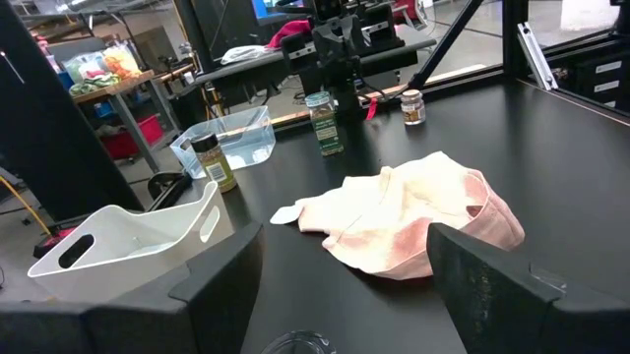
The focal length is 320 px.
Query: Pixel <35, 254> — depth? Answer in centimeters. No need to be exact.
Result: 176 cm
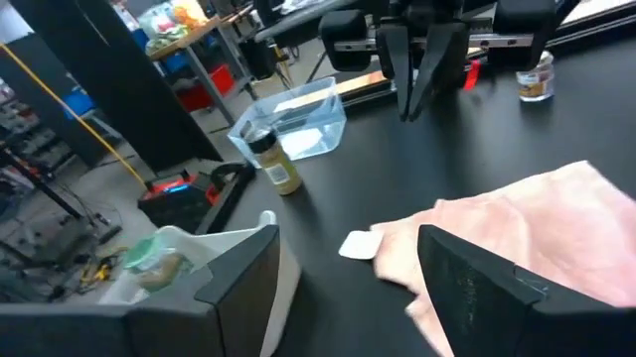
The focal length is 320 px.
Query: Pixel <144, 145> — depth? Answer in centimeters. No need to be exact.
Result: 305 cm
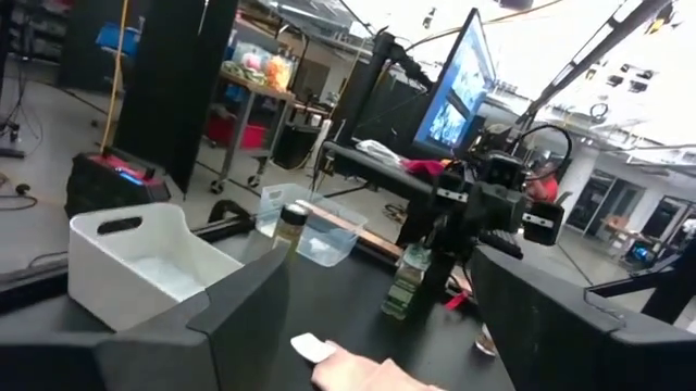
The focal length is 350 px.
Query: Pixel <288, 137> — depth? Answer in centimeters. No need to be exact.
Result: 382 cm
